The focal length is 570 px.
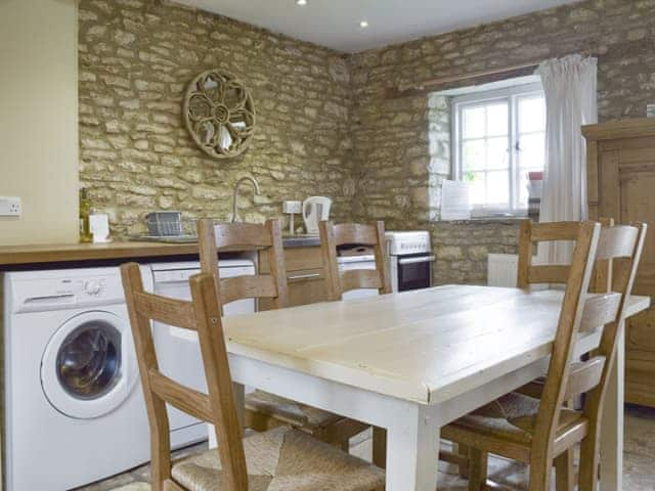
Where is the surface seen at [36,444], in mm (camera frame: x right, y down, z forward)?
(-1163, 795, 2295)

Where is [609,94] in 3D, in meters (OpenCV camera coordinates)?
(1.85, -0.99, 3.78)

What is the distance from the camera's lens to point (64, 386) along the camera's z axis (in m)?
2.40

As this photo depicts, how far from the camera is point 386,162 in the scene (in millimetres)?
4930

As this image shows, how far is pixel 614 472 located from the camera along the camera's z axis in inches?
79.1

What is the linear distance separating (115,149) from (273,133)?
1330 mm

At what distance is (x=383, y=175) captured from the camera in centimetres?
496

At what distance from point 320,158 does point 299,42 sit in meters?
0.95

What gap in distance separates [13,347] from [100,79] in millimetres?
1883

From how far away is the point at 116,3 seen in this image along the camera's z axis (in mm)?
3531

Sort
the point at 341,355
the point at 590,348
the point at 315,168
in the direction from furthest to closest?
the point at 315,168 → the point at 590,348 → the point at 341,355

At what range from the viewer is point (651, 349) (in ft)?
10.1

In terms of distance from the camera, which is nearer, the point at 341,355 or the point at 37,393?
the point at 341,355

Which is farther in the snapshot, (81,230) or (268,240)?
(81,230)

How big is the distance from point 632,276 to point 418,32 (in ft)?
10.8

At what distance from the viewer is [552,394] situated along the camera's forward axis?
1.42 m

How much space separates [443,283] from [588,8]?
2.20 m

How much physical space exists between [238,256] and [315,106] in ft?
6.99

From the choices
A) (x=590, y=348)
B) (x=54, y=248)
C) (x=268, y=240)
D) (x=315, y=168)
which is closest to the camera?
(x=590, y=348)

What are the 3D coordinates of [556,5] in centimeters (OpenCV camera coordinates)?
(157, -165, 395)

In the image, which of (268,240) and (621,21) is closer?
(268,240)

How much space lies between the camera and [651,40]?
143 inches

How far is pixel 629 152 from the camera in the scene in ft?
10.2
